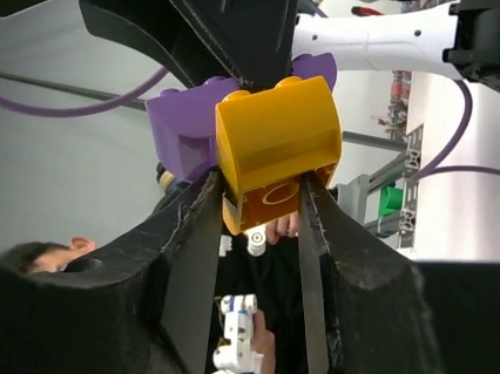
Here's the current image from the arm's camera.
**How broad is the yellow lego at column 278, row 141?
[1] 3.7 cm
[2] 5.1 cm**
1

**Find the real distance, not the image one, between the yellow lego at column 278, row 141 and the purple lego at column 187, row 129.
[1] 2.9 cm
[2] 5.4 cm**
1

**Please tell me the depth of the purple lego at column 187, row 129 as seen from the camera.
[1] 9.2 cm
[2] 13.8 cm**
2

